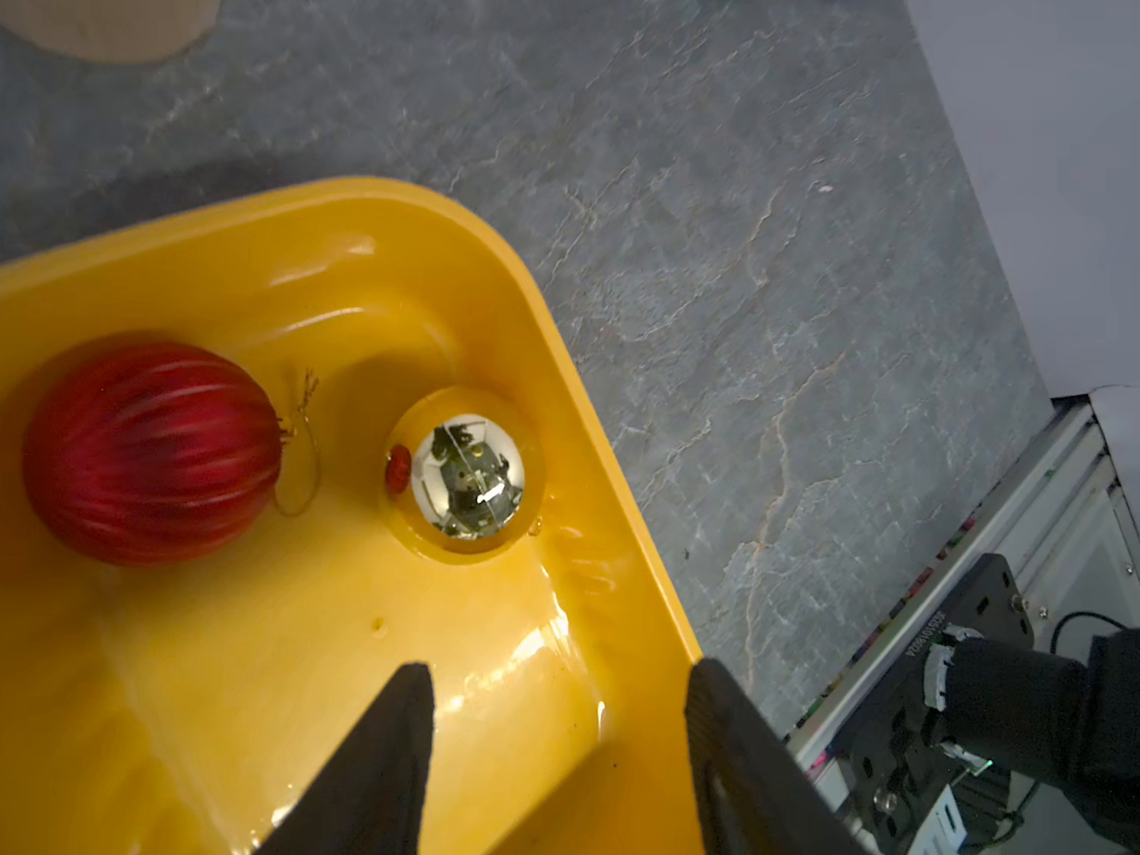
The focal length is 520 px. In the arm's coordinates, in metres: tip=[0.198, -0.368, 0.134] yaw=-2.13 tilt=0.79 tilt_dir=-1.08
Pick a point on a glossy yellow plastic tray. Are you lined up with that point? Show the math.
Glossy yellow plastic tray: pixel (90, 711)
Going straight down, the gripper lands at: (416, 599)
Error right in the picture ≈ -0.092 m
Error up in the picture ≈ -0.022 m
Picture right, in the arm's axes = (cos(yaw), sin(yaw)) = (cos(-2.13), sin(-2.13)) = (-0.531, -0.848)
Picture up, in the arm's axes = (-sin(yaw), cos(yaw)) = (0.848, -0.531)
Move = error right × picture right + error up × picture up = -0.092 × (-0.531, -0.848) + (-0.022) × (0.848, -0.531) = (0.030, 0.090) m
New position = tip + move = (0.198, -0.368) + (0.030, 0.090) = (0.228, -0.278) m
Distance to move = √(0.030² + 0.090²) = 0.095 m
Lined up (within 0.02 m)? 0.095 ≥ 0.02, so no
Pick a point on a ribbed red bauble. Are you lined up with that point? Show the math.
Ribbed red bauble: pixel (151, 456)
Going straight down, the gripper lands at: (416, 599)
Error right in the picture ≈ -0.077 m
Error up in the picture ≈ 0.044 m
Picture right, in the arm's axes = (cos(yaw), sin(yaw)) = (cos(-2.13), sin(-2.13)) = (-0.531, -0.848)
Picture up, in the arm's axes = (-sin(yaw), cos(yaw)) = (0.848, -0.531)
Move = error right × picture right + error up × picture up = -0.077 × (-0.531, -0.848) + 0.044 × (0.848, -0.531) = (0.078, 0.042) m
New position = tip + move = (0.198, -0.368) + (0.078, 0.042) = (0.276, -0.326) m
Distance to move = √(0.078² + 0.042²) = 0.089 m
Lined up (within 0.02 m)? 0.089 ≥ 0.02, so no
